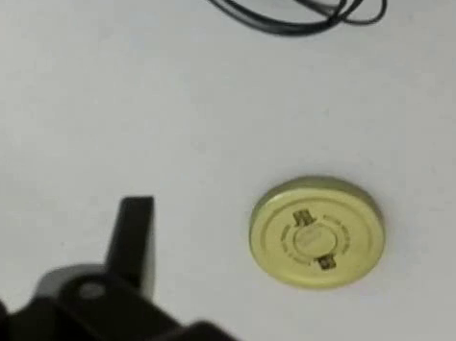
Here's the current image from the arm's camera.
I'd like the distance from the camera to the yellow-green lid.
[1] 4 inches
[2] 7 inches
[3] 14 inches
Answer:
3
The yellow-green lid width?
[1] 3 inches
[2] 4 inches
Answer:
1
